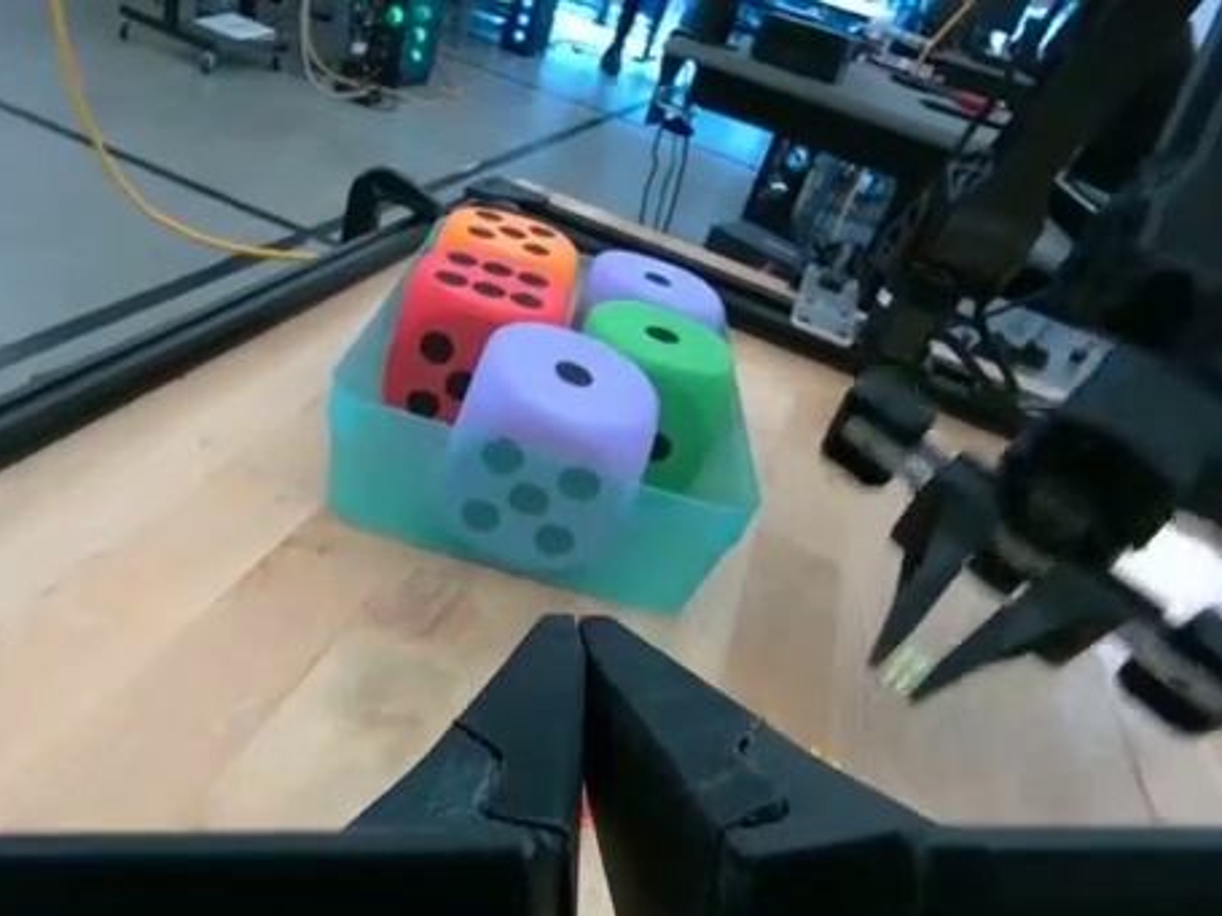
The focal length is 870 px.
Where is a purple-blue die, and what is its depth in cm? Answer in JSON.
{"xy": [557, 415], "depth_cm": 33.5}
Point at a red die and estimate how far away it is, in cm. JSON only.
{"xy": [474, 294], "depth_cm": 40.9}
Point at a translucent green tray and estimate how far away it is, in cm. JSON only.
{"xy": [678, 533], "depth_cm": 35.0}
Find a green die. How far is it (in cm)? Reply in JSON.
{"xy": [678, 350], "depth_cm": 41.8}
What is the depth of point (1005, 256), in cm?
61.2
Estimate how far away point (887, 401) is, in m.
0.371
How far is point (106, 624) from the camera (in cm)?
29.8
